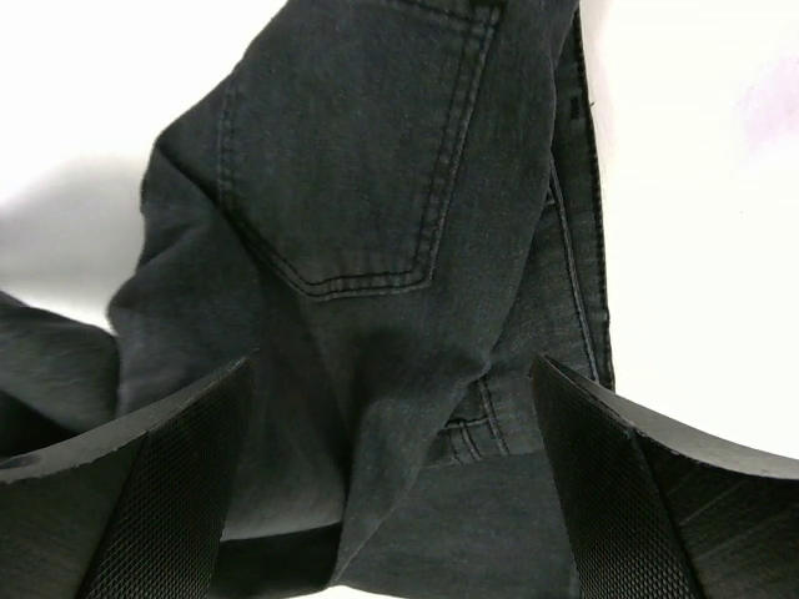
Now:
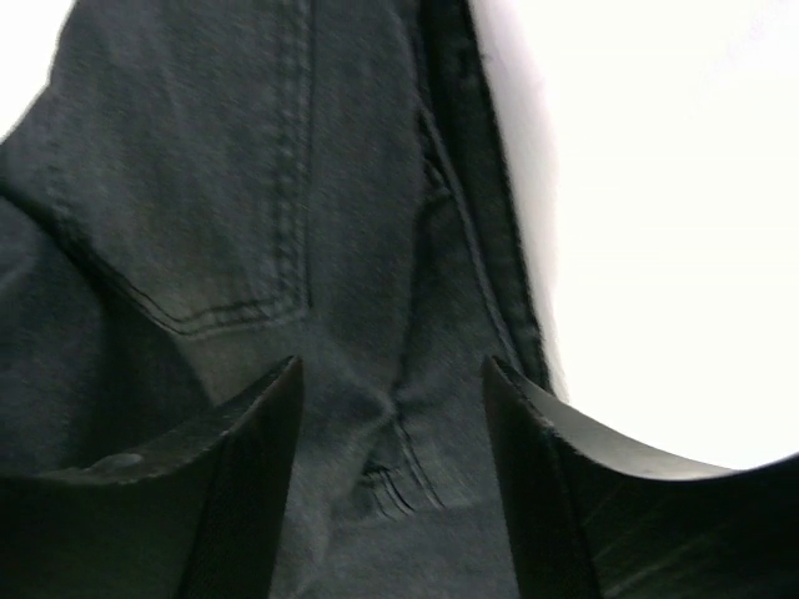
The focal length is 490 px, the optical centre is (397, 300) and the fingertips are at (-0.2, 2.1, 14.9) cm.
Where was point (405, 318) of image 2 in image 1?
[514, 295]
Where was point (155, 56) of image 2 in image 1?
[346, 75]
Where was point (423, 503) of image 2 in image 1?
[492, 450]
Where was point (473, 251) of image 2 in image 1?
[569, 250]
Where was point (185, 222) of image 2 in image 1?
[333, 204]
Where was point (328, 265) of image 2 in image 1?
[461, 248]
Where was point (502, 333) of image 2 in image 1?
[581, 315]
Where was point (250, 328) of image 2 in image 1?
[374, 294]
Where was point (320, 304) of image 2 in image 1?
[443, 279]
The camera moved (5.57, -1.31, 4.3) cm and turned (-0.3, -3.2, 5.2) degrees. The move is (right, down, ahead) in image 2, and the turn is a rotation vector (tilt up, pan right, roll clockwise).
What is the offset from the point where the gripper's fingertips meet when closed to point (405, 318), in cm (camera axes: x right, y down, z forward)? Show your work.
In image 1: (514, 295)
Lens distortion: small
Corrected for the turn = (514, 295) rotated by (0.3, 3.2, -5.2) degrees = (542, 280)
Disparity in x = 542 - 405 = 137 px
Pixels from centre = 542 - 397 = 145 px
Depth = (focal length × move right - pixels from centre × move ahead) / disparity = (490 × 5.57 - 145 × 4.3) / 137 = (2729.3 - 623.5) / 137 = 2105.8 / 137 = 15.4 cm
Right of the camera = (x - centre x) × depth / focal length = (405 - 397) × 15.4 / 490 = 0.3 cm
Down from the camera = (y - centre y) × depth / focal length = (318 - 300) × 15.4 / 490 = 0.6 cm
Offset = (right, down, depth) - fingertips = (0.3, 0.6, 15.4) - (-0.2, 2.1, 14.9) = (0.5, -1.5, 0.5) cm
Between the fingers? maybe
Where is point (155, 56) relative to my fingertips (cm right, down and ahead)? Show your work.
In image 1: (346, 75)
Lens distortion: small
Corrected for the turn = (346, 75) rotated by (0.3, 3.2, -5.2) degrees = (353, 77)
Disparity in x = 353 - 155 = 198 px
Pixels from centre = 353 - 397 = -44 px
Depth = (focal length × move right - pixels from centre × move ahead) / disparity = (490 × 5.57 - (-44) × 4.3) / 198 = (2729.3 - (-189.2)) / 198 = 2918.5 / 198 = 14.7 cm
Right of the camera ≈ -7.4 cm
Down from the camera ≈ -7.4 cm
Offset = (right, down, depth) - fingertips = (-7.4, -7.4, 14.7) - (-0.2, 2.1, 14.9) = (-7.2, -9.5, -0.2) cm
Between the fingers? no
